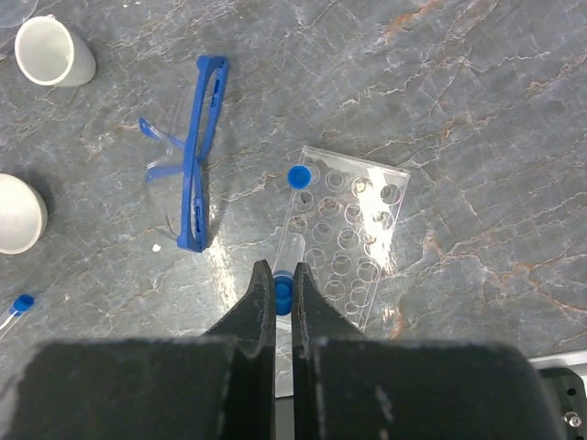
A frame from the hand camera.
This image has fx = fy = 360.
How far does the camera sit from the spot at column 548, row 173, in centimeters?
around 26.4 cm
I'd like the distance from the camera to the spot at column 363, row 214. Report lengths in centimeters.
around 28.1 cm
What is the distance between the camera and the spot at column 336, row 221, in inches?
around 11.2 in
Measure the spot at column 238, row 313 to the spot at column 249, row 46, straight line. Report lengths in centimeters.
around 24.0 cm
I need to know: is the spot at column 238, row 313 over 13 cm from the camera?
no
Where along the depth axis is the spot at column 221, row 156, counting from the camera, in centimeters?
around 28.7 cm
